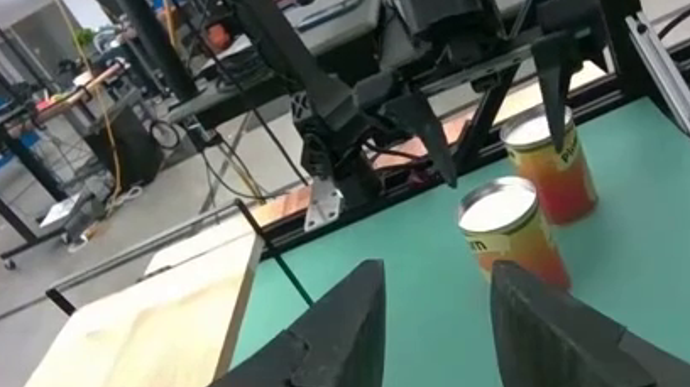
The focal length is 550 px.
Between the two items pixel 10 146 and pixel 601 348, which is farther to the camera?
pixel 10 146

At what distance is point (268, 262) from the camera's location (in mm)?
736

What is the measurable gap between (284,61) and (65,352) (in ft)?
1.172

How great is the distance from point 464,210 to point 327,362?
0.393 m

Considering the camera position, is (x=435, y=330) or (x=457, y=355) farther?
(x=435, y=330)

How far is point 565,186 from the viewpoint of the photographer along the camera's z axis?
492mm

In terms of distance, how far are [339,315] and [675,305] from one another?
39.4 cm

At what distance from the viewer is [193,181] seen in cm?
396.8

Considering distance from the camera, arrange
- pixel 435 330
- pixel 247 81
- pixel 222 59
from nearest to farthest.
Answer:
pixel 435 330
pixel 247 81
pixel 222 59

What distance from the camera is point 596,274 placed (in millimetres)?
444

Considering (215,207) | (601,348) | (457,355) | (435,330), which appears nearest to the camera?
(601,348)

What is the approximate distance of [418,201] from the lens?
0.674 meters

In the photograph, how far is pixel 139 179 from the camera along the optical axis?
14.679 ft

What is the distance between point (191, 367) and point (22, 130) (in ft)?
14.814

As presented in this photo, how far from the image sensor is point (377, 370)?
0.090 meters

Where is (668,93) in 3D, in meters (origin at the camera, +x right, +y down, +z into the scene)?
(0.336, -0.104, 0.541)

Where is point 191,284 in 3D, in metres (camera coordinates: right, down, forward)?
(-0.123, 0.074, 0.455)

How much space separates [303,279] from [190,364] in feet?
1.004

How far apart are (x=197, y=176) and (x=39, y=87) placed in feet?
5.515

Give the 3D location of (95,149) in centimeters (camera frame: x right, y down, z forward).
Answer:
(-192.5, -34.3, 439.9)

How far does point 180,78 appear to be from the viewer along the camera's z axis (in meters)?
1.131

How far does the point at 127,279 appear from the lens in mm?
3137

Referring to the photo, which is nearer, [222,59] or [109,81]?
[222,59]
